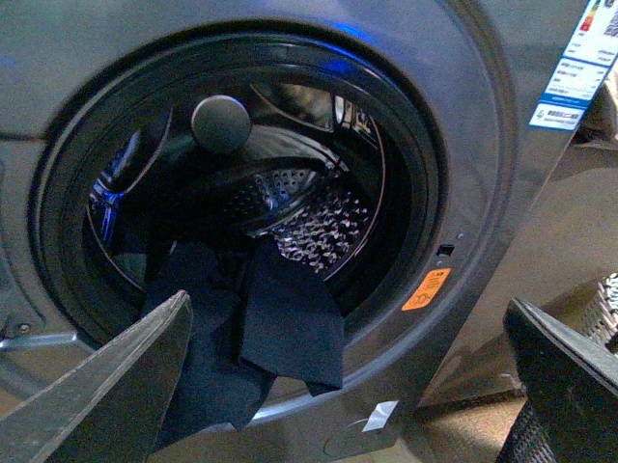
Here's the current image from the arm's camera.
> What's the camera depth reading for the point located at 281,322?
It's about 17.1 in away.
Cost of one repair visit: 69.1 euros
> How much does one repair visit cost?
One repair visit costs 69.1 euros.
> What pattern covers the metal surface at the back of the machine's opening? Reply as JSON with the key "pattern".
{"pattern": "small round holes"}
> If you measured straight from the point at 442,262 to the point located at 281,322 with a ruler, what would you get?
About 7.6 in, straight-line.
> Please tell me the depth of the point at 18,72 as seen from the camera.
Estimated at 8.7 in.
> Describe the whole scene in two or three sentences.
A front-loading washing machine stands with its round opening facing the camera, and dark fabric hangs out over the lower rim. An orange label is stuck near the opening and a blue and white label is at the upper right. Pale gripper fingers reach in from the lower left and right edges.
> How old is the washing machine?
Can't tell from the photo.
